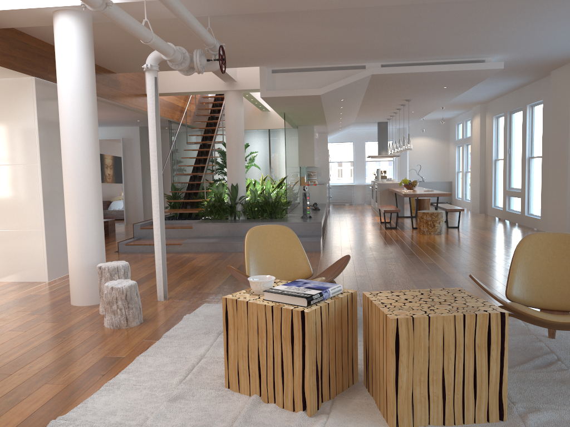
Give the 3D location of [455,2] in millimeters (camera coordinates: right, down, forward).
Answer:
(1587, -1966, 4593)

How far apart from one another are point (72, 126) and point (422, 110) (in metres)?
9.07

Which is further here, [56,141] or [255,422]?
[56,141]

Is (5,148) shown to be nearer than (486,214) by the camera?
Yes

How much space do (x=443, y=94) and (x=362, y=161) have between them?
7773 mm

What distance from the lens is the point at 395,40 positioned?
19.4 ft

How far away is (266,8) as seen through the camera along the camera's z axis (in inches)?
173

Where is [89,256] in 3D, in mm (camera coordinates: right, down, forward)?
(-1775, 386, 4478)

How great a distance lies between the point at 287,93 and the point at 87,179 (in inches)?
141

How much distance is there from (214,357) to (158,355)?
0.38 meters

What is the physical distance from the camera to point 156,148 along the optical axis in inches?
180

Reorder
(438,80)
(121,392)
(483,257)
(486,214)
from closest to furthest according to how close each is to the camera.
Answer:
(121,392)
(483,257)
(438,80)
(486,214)

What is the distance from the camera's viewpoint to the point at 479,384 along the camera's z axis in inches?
88.3

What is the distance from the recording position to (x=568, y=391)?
2560 millimetres

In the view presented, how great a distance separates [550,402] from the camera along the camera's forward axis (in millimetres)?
2445

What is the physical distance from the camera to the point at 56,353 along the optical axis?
3295 millimetres

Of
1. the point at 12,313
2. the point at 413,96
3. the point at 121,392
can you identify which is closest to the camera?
the point at 121,392

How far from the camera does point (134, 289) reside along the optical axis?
3.87 metres

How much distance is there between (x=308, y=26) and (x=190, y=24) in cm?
168

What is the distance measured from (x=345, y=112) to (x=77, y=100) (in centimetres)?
720

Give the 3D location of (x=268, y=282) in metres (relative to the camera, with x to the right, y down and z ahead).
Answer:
(-0.09, 0.37, 2.64)

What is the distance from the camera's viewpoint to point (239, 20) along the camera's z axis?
4.99 meters

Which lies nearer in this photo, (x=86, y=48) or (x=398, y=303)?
(x=398, y=303)
